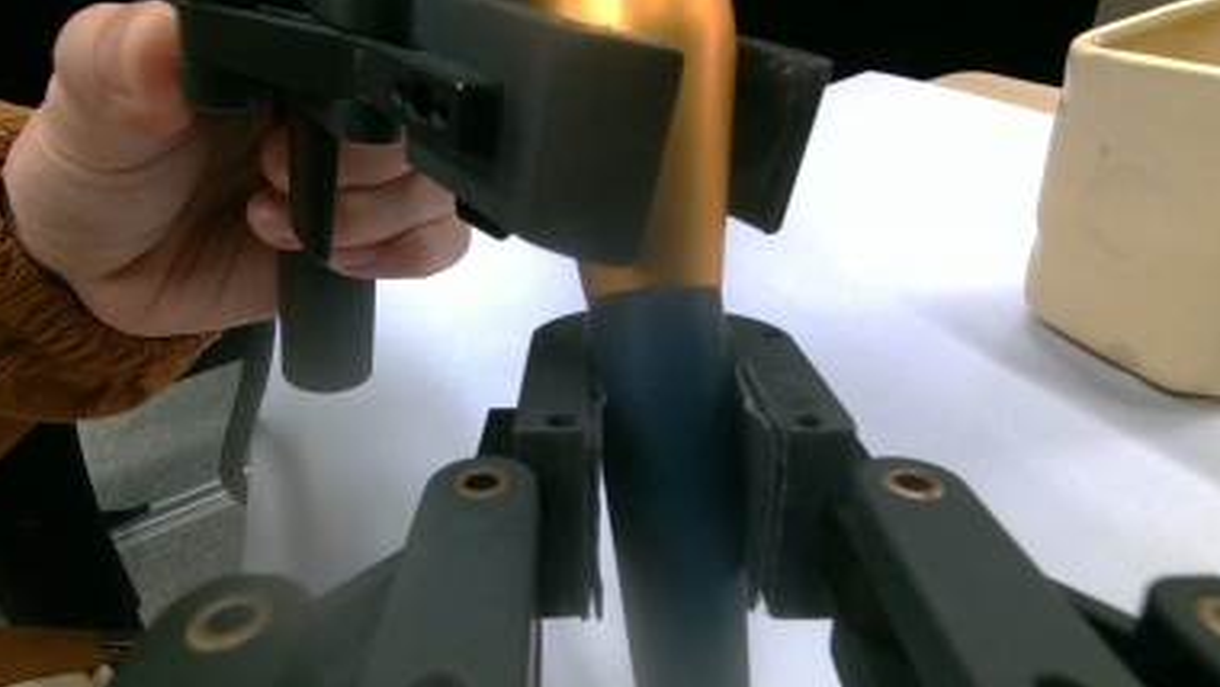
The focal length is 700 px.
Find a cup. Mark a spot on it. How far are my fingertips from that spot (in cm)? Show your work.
Where the fingertips would meet: pixel (647, 370), depth ≈ 11.2 cm
Cup: pixel (1147, 280), depth ≈ 22.4 cm
Ahead = object depth - fingertip depth = 22.4 - 11.2 = 11.2 cm
Right of the fingertips ≈ 17.1 cm
Down from the fingertips ≈ -2.2 cm
Distance = √(ahead² + right² + down²) = √(11.2² + 17.1² + (-2.2)²) = 20.6 cm
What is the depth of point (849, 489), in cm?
6.8
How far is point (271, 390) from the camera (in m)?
0.34
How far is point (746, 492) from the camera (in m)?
0.08
